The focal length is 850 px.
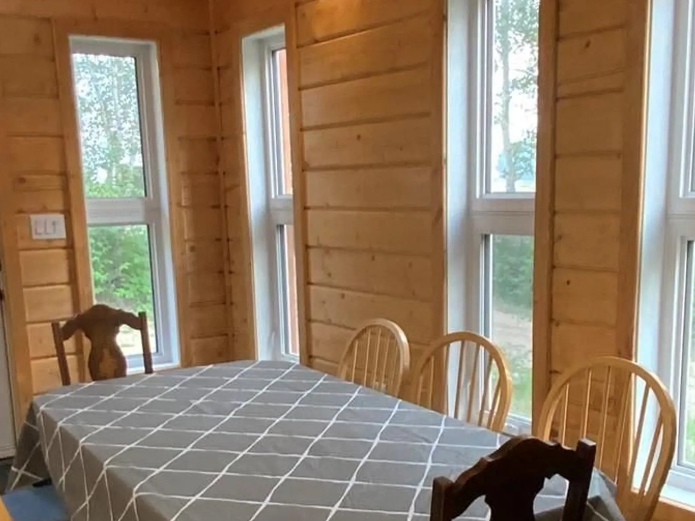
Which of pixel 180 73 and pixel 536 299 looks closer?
pixel 536 299

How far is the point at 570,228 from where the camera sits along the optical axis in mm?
2590

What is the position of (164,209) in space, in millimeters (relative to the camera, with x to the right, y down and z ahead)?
(-934, -248, 4413)

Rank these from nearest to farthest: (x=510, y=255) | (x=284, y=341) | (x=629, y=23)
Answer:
(x=629, y=23)
(x=510, y=255)
(x=284, y=341)

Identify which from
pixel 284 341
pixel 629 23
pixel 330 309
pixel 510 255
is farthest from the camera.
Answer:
pixel 284 341

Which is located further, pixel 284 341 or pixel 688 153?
pixel 284 341

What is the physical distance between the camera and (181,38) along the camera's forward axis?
4.38m

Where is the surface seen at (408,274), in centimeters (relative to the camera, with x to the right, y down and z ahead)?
(23, 6, 326)

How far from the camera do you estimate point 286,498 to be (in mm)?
1528

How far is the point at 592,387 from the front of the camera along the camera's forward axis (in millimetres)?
2476

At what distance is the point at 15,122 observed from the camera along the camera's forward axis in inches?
157

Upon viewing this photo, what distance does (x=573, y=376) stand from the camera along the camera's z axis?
210cm

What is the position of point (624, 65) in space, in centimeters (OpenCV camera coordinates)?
(76, -53, 240)

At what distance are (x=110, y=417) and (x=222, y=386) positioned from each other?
0.40m

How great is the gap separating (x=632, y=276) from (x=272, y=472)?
1.25 meters

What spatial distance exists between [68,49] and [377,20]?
5.24ft

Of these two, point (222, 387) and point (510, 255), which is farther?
point (510, 255)

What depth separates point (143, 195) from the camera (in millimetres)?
4414

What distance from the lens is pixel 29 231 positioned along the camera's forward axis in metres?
3.99

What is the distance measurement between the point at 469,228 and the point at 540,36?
725 millimetres

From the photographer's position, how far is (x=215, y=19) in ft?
14.6

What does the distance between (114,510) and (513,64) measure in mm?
2015

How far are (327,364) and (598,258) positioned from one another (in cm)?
163
